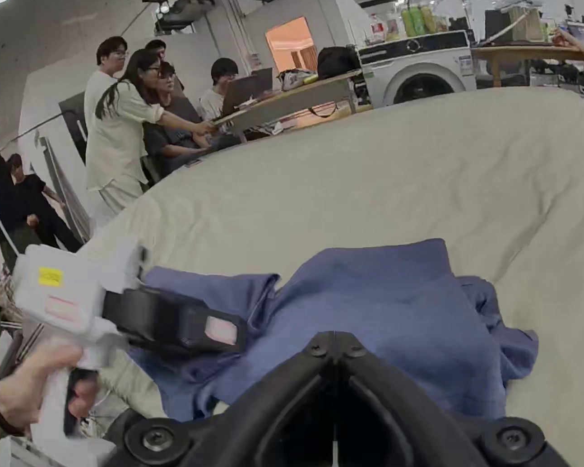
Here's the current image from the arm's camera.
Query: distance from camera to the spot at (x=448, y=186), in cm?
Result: 29.8 cm
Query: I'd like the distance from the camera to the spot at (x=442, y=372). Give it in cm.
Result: 11.1 cm
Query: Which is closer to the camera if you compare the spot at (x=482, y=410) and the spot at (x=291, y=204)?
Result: The spot at (x=482, y=410)
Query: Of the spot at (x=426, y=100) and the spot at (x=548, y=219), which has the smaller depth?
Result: The spot at (x=548, y=219)
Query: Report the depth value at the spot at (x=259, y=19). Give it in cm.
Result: 485.5 cm
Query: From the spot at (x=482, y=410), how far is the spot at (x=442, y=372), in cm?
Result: 3.3 cm
